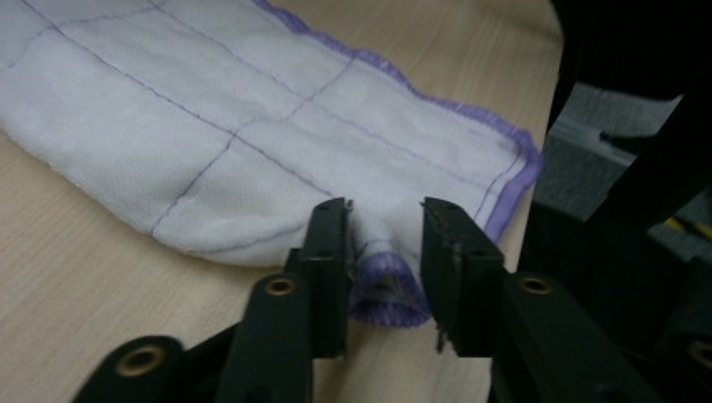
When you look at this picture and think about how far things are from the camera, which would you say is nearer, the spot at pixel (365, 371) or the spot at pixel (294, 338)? the spot at pixel (294, 338)
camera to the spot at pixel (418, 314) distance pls 107 mm
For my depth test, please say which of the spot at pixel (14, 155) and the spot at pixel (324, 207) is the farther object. the spot at pixel (14, 155)
